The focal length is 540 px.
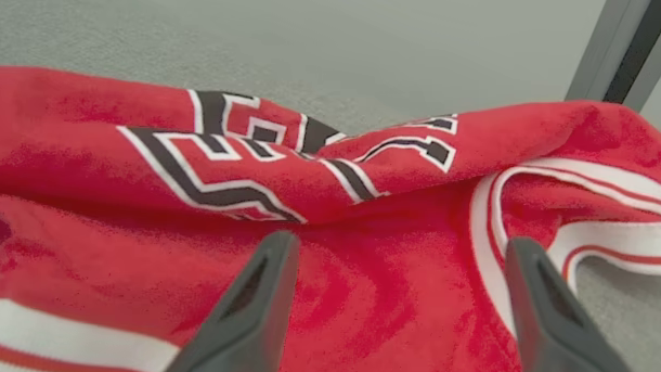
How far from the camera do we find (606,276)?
0.824 feet

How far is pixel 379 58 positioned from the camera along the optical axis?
0.60 m

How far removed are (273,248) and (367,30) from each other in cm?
52.3

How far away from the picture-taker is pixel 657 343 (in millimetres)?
218

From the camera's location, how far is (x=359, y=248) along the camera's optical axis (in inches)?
9.12

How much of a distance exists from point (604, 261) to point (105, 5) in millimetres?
375

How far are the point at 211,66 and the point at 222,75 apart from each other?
11mm

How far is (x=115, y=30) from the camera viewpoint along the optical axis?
0.38 meters

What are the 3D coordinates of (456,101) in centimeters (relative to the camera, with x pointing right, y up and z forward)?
(13.7, 9.2, 57.1)

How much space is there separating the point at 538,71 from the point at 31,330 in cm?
47.2

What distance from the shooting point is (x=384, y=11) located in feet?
1.86

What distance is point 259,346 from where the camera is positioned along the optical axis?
0.08 metres

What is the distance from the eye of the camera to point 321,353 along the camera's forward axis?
19.6 centimetres

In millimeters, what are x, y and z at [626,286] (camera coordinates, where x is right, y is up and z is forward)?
(148, -50, 247)

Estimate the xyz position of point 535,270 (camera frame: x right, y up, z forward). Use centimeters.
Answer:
(3.7, -1.5, 9.1)

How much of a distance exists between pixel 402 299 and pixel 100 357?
4.30 inches

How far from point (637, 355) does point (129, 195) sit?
0.698 ft

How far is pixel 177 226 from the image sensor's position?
0.21 m
